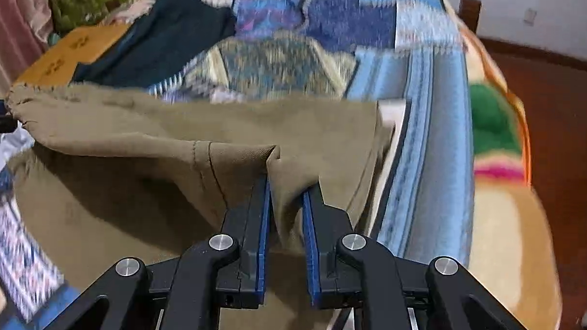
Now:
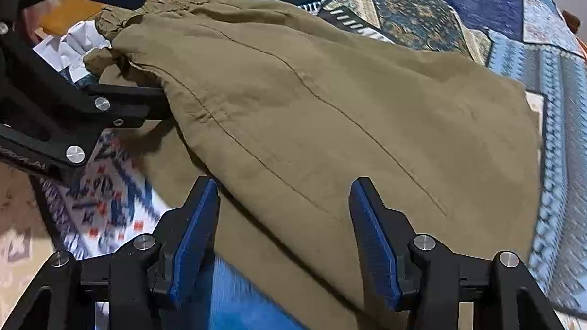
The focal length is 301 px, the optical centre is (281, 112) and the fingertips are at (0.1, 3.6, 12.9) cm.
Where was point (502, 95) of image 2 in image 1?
[345, 120]
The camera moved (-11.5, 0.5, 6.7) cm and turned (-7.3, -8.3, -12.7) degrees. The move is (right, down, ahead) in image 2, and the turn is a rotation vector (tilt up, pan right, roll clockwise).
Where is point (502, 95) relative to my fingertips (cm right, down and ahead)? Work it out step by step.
Match in image 1: (345, 120)
Lens distortion: too large to triangulate
Estimated depth ≈ 25.3 cm
Right of the camera ≈ 23.1 cm
Down from the camera ≈ -1.8 cm
From the fingertips = (right, down, depth) − fingertips = (23.1, -1.8, 25.3) − (0.1, 3.6, 12.9) = (23.0, -5.4, 12.4) cm
Between the fingers? no
